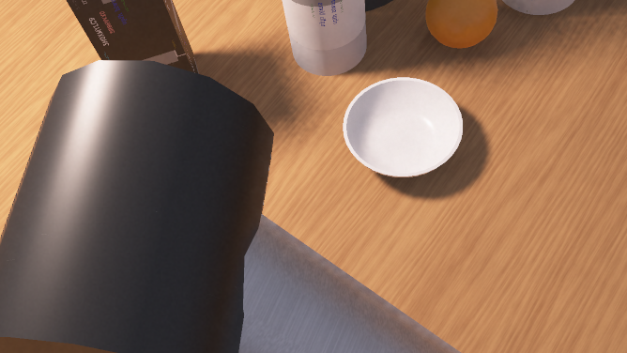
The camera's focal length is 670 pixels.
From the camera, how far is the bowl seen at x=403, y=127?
620 millimeters.

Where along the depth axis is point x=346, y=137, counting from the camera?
590 millimeters.

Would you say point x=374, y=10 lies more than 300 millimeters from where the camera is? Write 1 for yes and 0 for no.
1

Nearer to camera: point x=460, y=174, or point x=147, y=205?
Point x=147, y=205.

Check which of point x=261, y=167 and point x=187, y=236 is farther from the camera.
Point x=261, y=167.

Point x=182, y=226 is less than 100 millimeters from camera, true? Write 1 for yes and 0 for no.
0

